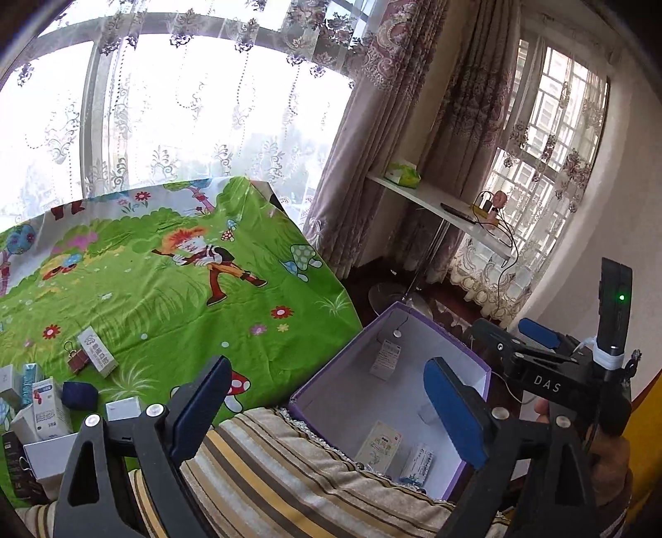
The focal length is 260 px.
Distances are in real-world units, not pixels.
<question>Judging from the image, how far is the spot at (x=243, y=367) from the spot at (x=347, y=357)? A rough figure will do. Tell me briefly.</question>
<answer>Somewhere around 17 centimetres.</answer>
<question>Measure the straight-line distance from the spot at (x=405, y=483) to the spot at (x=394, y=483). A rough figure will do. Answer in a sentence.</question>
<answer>I get 19 centimetres.</answer>
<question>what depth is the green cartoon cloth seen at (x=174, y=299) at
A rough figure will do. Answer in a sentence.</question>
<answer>Its depth is about 35 centimetres.</answer>
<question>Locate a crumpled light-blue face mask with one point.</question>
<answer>There isn't a crumpled light-blue face mask in this view.</answer>
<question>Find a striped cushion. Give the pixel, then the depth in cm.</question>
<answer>(x=290, y=467), 16 centimetres</answer>
